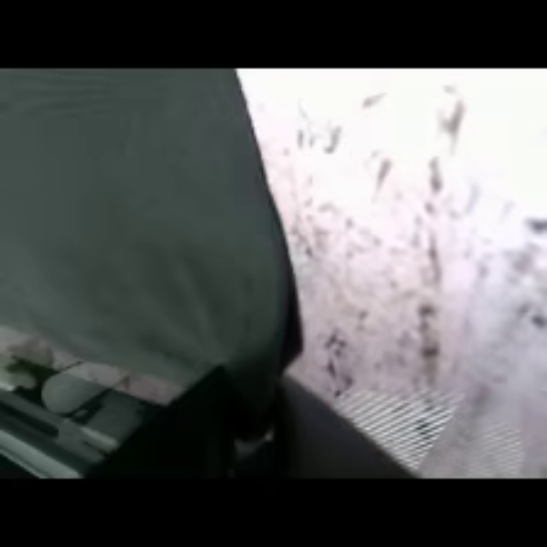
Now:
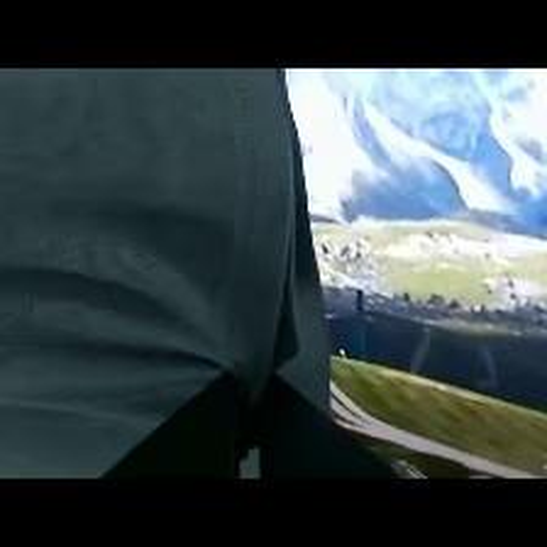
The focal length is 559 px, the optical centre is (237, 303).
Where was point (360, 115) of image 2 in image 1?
out of view
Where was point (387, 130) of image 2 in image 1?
out of view
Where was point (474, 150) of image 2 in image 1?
out of view
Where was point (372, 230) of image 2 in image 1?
out of view
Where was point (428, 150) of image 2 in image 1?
out of view
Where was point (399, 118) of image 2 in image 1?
out of view
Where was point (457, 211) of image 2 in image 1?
out of view
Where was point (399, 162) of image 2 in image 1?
out of view
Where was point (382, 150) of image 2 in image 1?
out of view
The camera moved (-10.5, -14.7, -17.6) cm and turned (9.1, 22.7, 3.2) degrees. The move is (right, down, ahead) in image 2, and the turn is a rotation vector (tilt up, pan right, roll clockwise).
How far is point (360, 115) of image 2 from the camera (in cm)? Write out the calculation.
Match in image 1: out of view, so can't triangulate
Estimated depth: about 22.6 cm
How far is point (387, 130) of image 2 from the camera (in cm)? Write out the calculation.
Match in image 1: out of view, so can't triangulate
Estimated depth: about 22.5 cm
